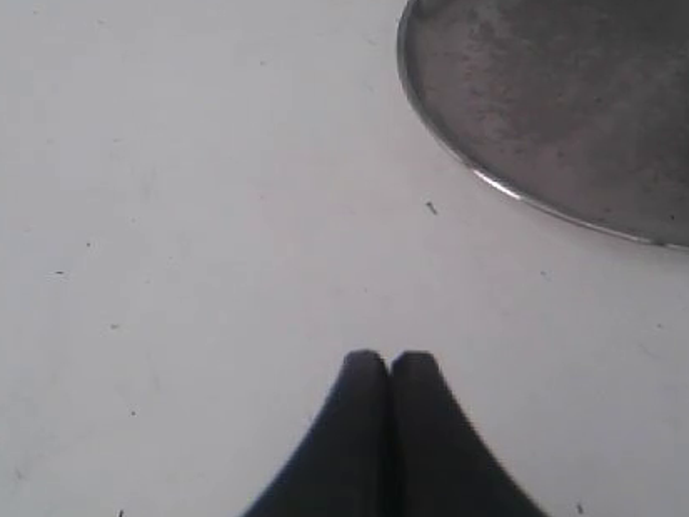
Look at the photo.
Query: What's the z-distance of the surface at x=367, y=44 from the camera?
Result: 38.5 centimeters
Query: How far away from the viewer does the surface at x=254, y=172 sit?
Result: 32.7 centimeters
Query: Which is the more faraway one, the surface at x=57, y=37 or the surface at x=442, y=255?
Result: The surface at x=57, y=37
Query: which is deeper the surface at x=262, y=389 or the surface at x=356, y=44
Result: The surface at x=356, y=44
Query: How far is the surface at x=139, y=357 from me, looking through this camera?
Result: 27.0 centimeters
